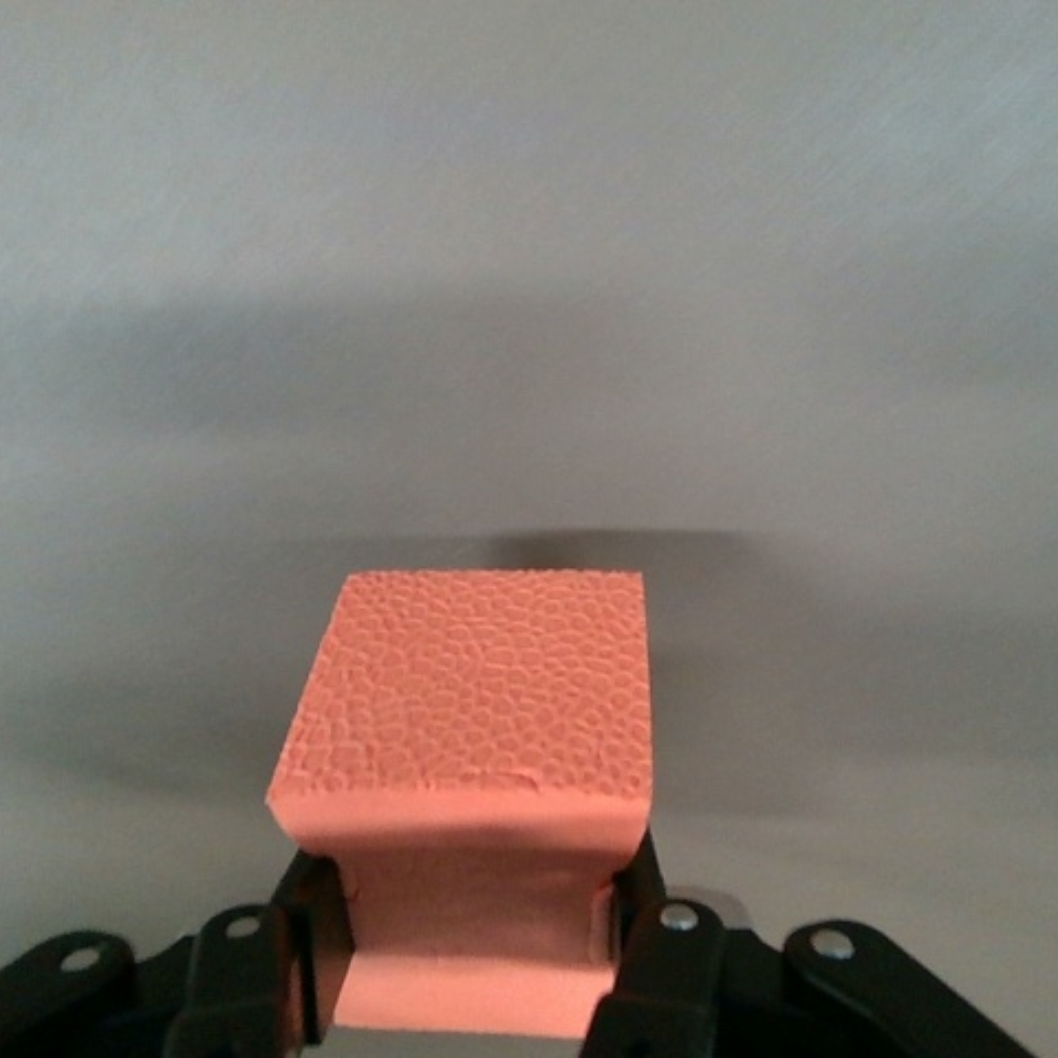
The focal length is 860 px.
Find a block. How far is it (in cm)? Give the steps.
Pixel: (468, 754)
Edges: (270, 804), (649, 804)
Size in the image = 649 − 270 = 379 px
Real size ≈ 5.6 cm
Distance = focal length × real size / size in the image = 860 × 5.6 / 379 = 12.7 cm
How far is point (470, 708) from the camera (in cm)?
13.7
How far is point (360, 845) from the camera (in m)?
0.132
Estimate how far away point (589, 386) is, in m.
0.193
